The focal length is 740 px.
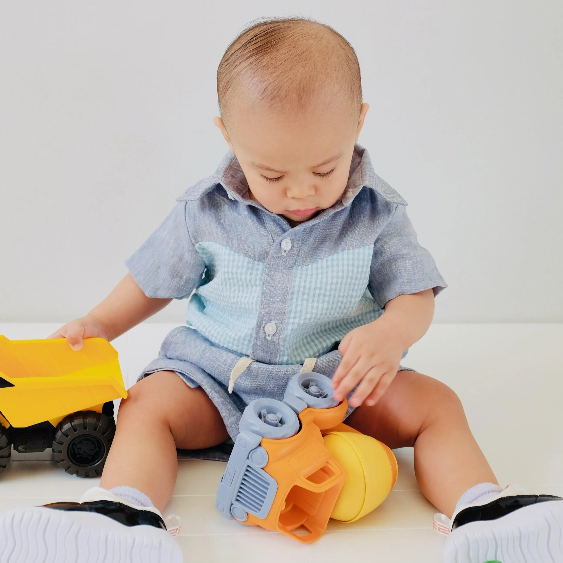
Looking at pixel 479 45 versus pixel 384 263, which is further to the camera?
pixel 479 45

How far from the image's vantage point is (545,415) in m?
1.25

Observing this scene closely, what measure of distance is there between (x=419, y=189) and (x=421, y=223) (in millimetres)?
90

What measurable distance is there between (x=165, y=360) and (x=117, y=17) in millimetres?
890

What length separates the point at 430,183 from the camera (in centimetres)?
182

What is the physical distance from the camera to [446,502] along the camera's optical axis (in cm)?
88

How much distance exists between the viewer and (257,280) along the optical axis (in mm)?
1028

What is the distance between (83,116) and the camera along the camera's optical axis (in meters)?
1.66

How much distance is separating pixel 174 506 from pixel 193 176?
0.98m

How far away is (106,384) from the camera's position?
3.07 ft

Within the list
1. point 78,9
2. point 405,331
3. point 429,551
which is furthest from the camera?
point 78,9

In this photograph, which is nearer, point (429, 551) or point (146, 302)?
point (429, 551)

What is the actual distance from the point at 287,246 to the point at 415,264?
7.5 inches

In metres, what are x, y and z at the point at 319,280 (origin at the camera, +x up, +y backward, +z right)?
(0.00, -1.02, 0.05)

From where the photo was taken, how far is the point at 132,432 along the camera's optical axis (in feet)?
2.98

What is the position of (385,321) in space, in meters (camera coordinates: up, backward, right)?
(-0.05, -0.97, 0.14)

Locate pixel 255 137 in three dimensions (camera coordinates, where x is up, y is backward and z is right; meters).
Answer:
(0.17, -0.89, -0.03)

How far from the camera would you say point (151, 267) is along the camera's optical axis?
3.61 ft

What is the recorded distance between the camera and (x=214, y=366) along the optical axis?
3.38 feet

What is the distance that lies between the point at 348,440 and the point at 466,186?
1.09m

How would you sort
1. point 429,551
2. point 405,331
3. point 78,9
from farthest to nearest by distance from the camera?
point 78,9, point 405,331, point 429,551

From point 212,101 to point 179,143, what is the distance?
13 cm
